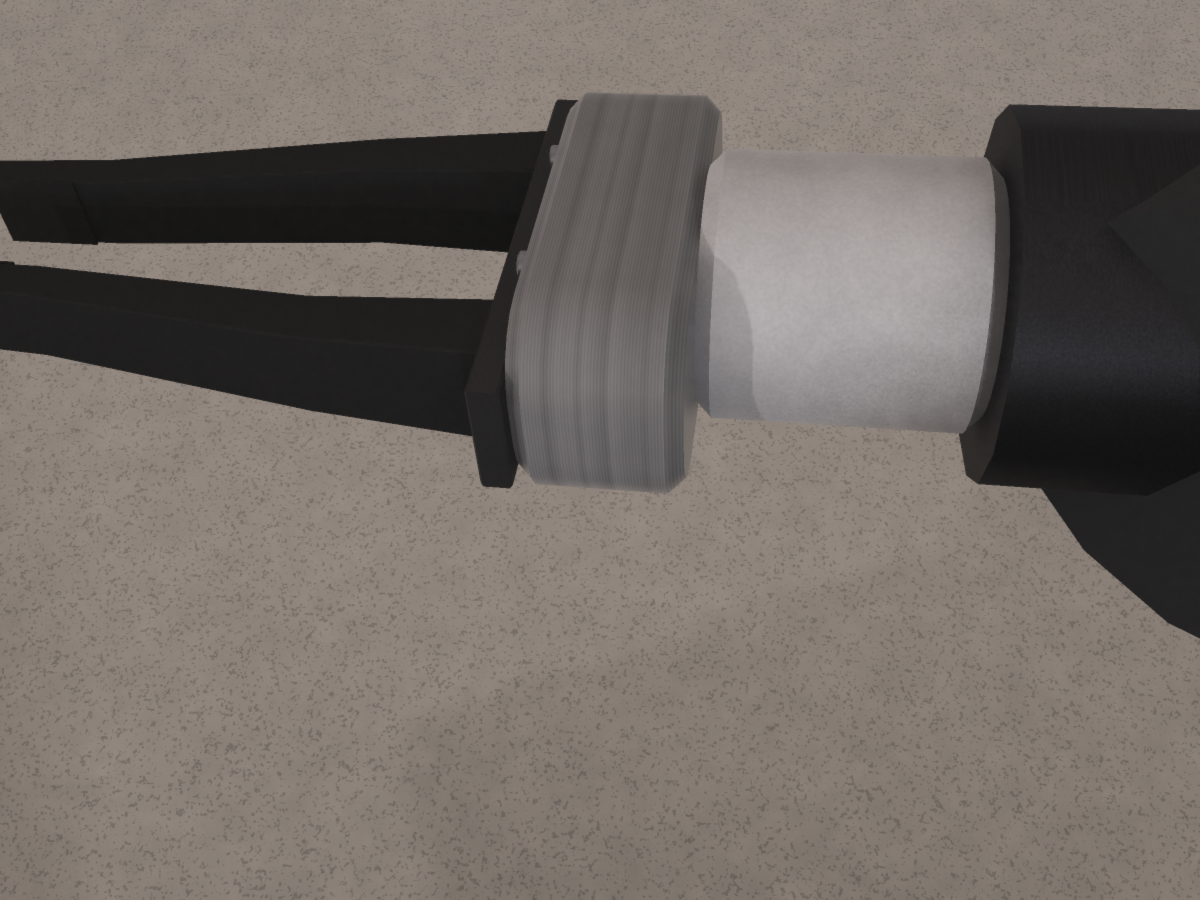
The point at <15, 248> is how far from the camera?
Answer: 1.89m.
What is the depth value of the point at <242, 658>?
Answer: 1.52m.
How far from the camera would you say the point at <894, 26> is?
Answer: 2.18m.
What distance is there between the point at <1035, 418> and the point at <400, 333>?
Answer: 0.11m.
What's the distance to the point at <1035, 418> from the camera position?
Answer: 0.21m.
